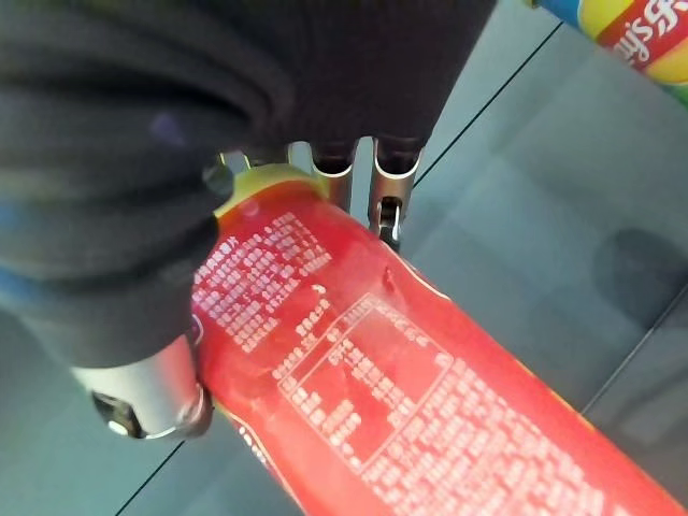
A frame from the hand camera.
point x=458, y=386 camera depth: 83 mm
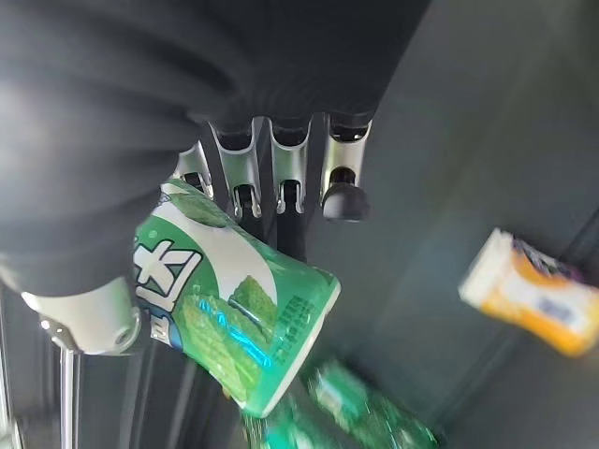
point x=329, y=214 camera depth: 128 mm
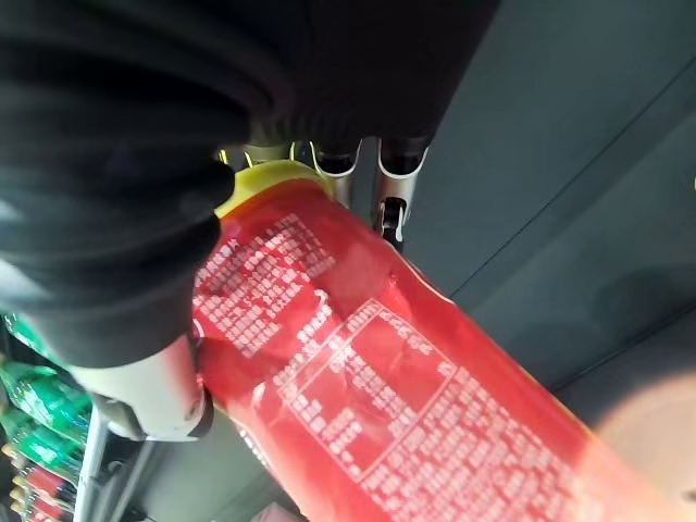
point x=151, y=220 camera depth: 52 mm
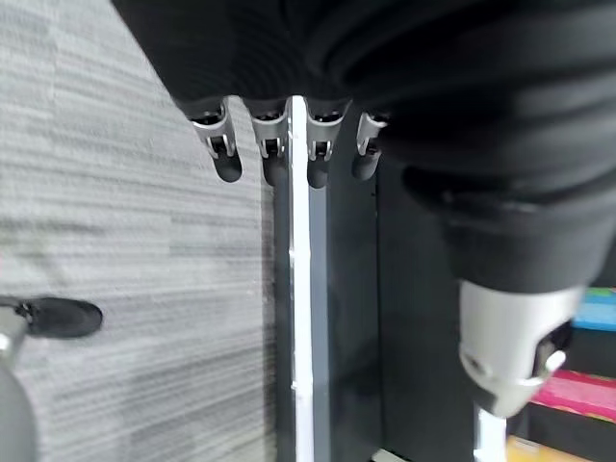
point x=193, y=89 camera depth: 77 mm
